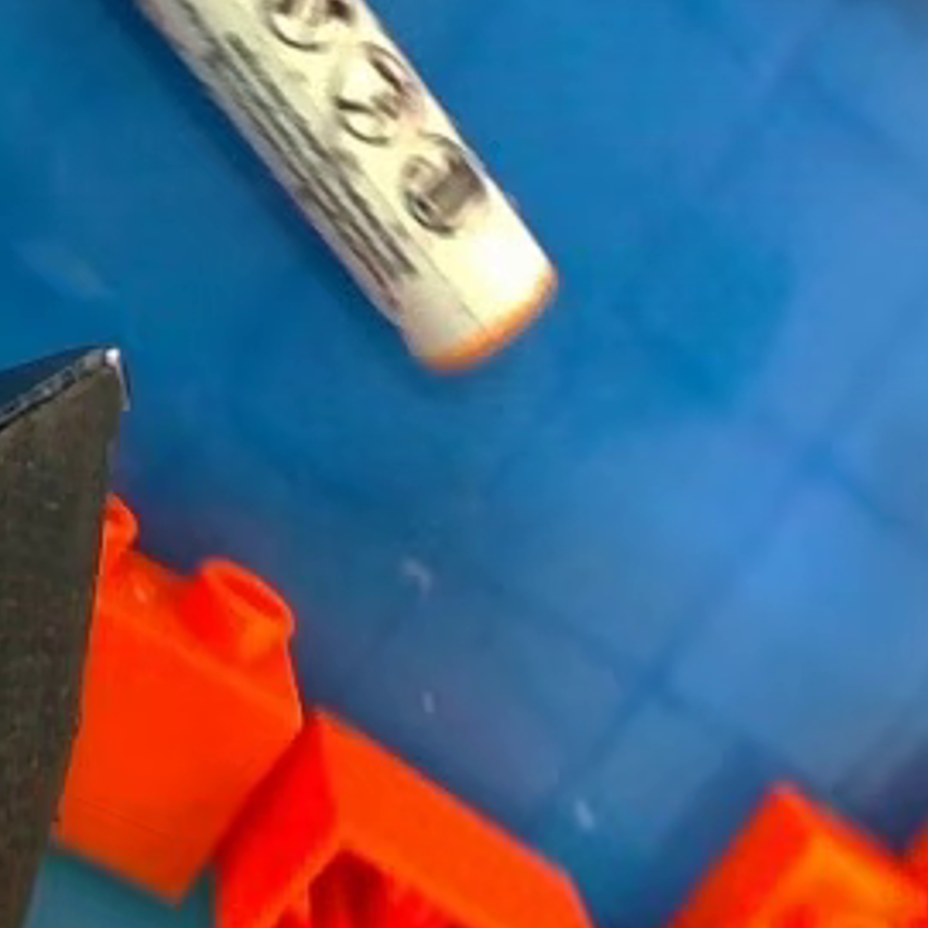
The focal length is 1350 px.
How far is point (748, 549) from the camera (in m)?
0.144
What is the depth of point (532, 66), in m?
0.129
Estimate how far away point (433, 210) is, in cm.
12.0
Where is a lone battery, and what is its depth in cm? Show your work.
Pixel: (306, 77)
Edges: (242, 135), (382, 31)
Size in pixels = √((382 - 242)² + (135 - 31)²) = 174 px
Physical size ≈ 1.5 cm
Distance = focal length × physical size / size in pixels = 1350 × 1.5 / 174 = 11.6 cm
